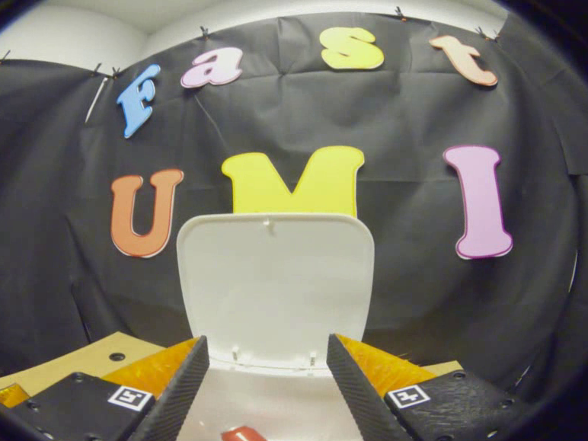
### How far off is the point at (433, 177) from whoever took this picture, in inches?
19.0 inches

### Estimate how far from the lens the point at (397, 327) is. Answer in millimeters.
479 millimeters

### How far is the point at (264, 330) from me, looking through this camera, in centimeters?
22.9 centimeters

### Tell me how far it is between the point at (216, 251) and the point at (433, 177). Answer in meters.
0.498 meters

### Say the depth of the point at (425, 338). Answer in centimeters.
46.7 centimeters

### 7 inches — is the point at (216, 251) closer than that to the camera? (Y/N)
N

